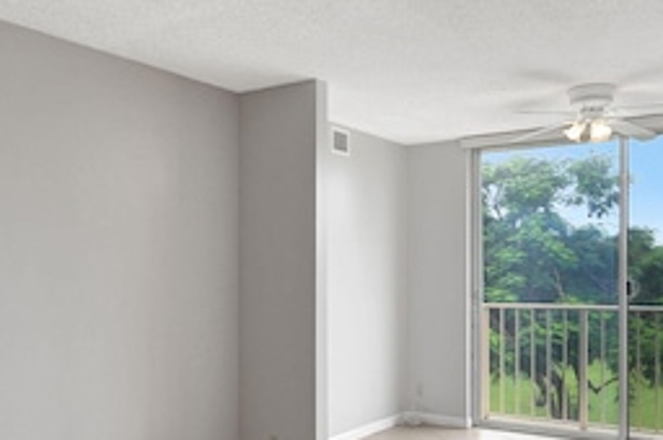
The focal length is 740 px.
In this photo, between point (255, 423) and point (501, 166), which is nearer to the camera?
point (255, 423)

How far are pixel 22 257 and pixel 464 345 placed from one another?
384cm

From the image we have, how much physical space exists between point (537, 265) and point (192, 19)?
3828 millimetres

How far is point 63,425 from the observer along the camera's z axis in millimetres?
3609

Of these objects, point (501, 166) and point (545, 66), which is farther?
point (501, 166)

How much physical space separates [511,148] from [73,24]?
3.85 metres

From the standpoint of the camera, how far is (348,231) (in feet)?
19.0

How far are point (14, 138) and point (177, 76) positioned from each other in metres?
1.15

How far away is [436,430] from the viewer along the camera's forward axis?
241 inches

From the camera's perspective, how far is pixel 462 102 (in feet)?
16.3

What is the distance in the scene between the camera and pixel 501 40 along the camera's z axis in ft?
12.1

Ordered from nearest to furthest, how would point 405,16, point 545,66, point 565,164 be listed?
1. point 405,16
2. point 545,66
3. point 565,164

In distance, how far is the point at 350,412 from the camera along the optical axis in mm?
5813

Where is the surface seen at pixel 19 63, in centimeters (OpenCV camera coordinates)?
(-146, -73, 354)

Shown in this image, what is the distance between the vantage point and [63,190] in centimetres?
369

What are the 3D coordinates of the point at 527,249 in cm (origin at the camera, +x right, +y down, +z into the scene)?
(166, 26, 621)

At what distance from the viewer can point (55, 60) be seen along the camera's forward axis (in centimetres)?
370

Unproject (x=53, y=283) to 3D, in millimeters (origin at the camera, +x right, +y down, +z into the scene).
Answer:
(-1355, 317, 3616)

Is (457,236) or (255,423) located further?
(457,236)

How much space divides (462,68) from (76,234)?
89.2 inches

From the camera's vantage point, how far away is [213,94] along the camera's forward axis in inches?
182

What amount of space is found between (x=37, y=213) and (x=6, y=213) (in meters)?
0.16

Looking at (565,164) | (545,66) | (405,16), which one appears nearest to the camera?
(405,16)
